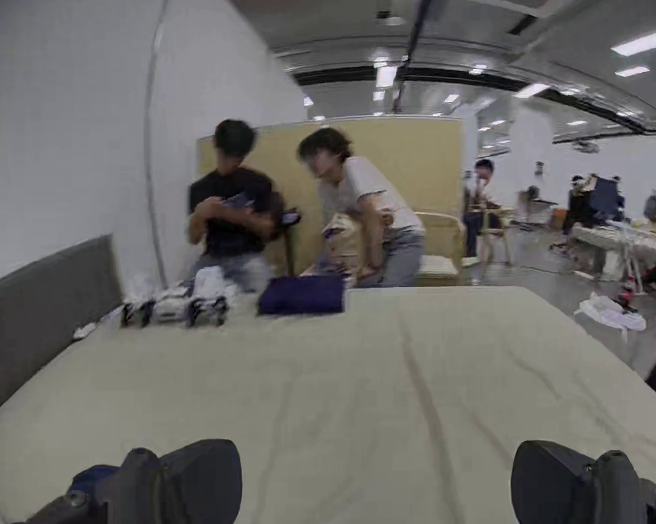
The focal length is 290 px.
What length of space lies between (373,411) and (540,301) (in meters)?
0.850

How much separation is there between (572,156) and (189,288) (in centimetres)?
893.3

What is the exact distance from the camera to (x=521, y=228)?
5.697 m

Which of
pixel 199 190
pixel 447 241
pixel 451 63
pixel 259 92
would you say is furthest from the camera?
pixel 451 63

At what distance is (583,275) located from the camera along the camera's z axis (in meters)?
2.488

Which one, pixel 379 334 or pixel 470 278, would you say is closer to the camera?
pixel 379 334

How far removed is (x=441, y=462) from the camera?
33.3 cm

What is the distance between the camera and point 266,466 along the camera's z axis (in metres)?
0.376

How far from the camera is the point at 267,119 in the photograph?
3.670 metres

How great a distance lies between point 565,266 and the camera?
294.3cm

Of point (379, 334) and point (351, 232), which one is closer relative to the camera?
point (379, 334)

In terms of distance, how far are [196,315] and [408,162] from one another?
165.7 centimetres

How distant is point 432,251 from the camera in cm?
175.5

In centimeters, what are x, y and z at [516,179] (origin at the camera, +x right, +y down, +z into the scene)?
(469.2, -234.9, 611.4)

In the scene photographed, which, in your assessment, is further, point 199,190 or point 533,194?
point 533,194

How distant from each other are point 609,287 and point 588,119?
682.4cm

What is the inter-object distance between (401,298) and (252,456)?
0.773m

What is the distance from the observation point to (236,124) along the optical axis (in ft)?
4.250

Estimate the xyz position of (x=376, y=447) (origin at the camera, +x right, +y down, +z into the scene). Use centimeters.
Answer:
(7.1, 29.9, 38.9)

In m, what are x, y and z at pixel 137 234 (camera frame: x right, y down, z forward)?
(-1.175, -0.209, 1.535)

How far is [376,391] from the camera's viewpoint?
1.740 feet

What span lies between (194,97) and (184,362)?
7.261 ft

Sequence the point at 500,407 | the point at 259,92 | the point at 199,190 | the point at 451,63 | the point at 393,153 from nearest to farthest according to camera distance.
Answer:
1. the point at 500,407
2. the point at 199,190
3. the point at 393,153
4. the point at 259,92
5. the point at 451,63
